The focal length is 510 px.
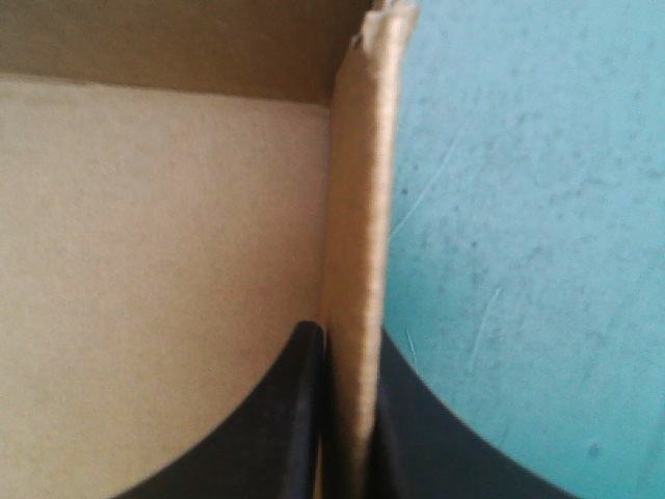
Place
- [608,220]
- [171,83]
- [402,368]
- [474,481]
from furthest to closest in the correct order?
1. [608,220]
2. [171,83]
3. [402,368]
4. [474,481]

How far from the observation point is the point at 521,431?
0.579ft

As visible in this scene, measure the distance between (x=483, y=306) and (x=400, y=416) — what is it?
101 millimetres

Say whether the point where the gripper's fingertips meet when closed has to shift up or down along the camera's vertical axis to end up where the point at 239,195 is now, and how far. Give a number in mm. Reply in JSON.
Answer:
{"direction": "up", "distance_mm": 41}

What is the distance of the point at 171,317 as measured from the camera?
0.495ft

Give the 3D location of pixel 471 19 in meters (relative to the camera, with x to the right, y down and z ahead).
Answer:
(0.044, -0.066, 0.164)

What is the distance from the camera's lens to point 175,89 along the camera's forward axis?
0.14 m

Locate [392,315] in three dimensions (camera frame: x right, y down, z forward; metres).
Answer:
(0.020, 0.030, 0.173)

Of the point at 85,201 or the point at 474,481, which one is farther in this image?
the point at 85,201

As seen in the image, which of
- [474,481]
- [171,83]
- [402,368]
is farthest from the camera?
[171,83]

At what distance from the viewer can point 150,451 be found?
155mm

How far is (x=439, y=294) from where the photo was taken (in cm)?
17.3

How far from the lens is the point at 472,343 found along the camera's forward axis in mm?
174

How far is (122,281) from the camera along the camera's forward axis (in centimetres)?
14.9

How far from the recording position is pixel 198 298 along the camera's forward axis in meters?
0.15

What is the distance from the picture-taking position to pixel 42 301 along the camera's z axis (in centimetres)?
15.0

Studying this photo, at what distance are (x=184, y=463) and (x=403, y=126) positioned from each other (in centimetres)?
12.6

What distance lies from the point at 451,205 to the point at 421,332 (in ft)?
0.14

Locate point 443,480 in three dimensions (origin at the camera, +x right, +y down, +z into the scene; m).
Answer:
(0.013, 0.031, 0.062)

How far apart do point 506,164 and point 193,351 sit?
114mm

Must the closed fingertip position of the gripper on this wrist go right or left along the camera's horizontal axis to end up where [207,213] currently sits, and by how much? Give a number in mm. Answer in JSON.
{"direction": "left", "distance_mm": 37}

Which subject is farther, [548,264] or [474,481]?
[548,264]

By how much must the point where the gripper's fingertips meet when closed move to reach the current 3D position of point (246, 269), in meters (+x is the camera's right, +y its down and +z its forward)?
(-0.026, -0.019, 0.028)

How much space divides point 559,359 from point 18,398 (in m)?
0.17

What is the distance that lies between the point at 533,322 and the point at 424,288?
0.04 metres

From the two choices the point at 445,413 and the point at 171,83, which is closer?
the point at 445,413

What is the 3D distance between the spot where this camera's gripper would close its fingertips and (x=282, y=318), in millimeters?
35
